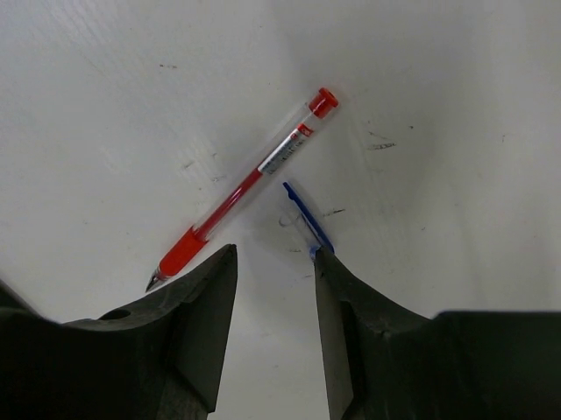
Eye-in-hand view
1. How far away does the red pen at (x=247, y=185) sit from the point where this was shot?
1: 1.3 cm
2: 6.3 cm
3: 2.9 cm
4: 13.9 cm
4
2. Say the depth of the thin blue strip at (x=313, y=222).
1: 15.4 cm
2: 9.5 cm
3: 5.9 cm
1
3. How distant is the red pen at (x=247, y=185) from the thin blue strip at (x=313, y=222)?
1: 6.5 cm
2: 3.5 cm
2
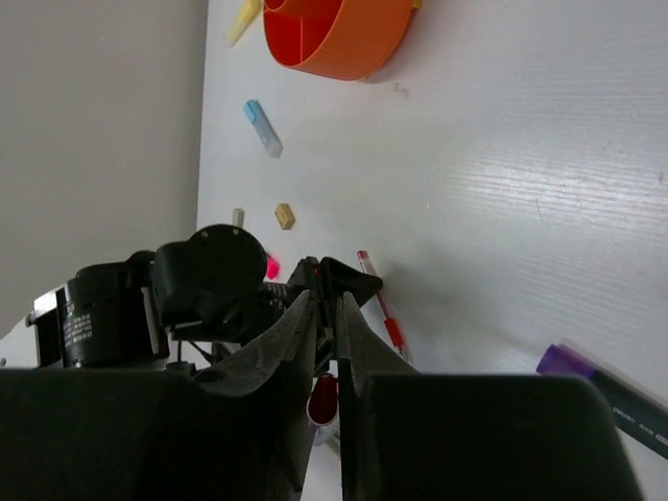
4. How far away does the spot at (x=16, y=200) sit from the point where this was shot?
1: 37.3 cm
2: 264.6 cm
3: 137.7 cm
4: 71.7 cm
4
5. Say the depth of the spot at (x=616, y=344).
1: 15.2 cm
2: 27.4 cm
2
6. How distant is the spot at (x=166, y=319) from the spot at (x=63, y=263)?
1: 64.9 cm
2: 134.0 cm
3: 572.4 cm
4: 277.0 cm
1
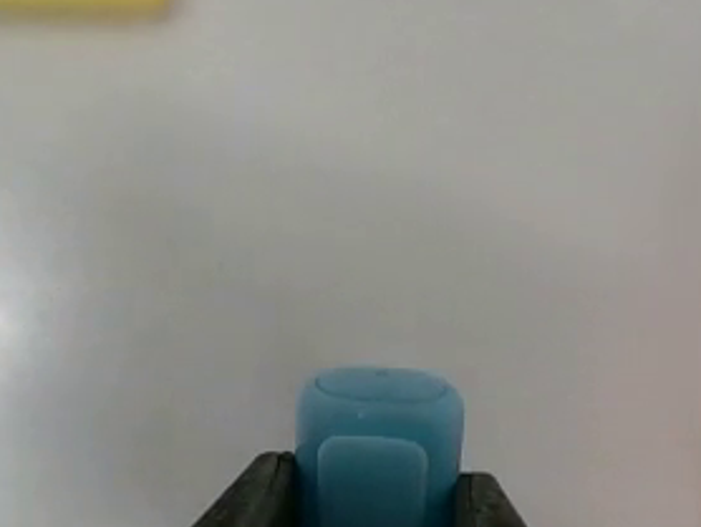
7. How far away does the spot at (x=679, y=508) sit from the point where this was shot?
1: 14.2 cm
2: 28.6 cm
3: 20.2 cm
2
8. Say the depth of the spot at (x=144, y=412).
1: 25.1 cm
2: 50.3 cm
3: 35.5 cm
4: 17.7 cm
1
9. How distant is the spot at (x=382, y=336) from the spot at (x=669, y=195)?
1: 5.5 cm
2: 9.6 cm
2
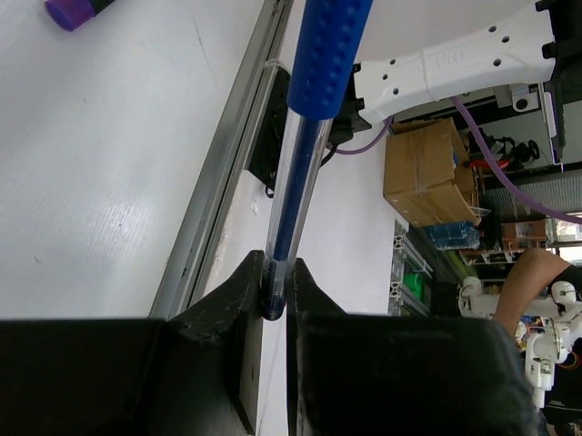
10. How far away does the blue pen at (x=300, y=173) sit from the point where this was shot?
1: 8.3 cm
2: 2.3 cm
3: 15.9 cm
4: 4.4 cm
1
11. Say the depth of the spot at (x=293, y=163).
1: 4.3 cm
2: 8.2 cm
2
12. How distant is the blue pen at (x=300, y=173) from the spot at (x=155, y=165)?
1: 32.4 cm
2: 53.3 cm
1
